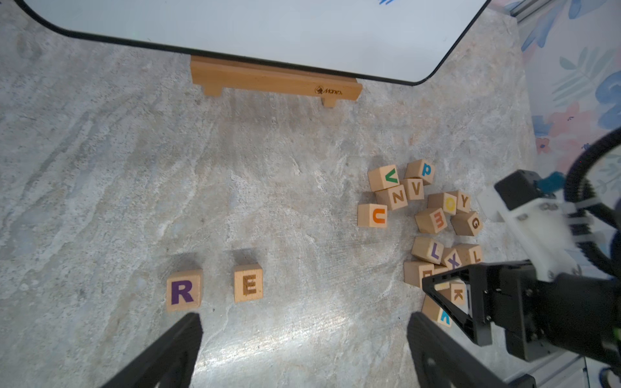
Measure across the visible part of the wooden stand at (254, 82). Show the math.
Real size ~ 18.9 cm
Endpoints: (191, 74), (358, 96)
Size in the image = sqrt((358 - 191)**2 + (96 - 74)**2) = 168 px
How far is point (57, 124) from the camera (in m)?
0.211
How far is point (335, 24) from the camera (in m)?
0.219
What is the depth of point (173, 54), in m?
0.253
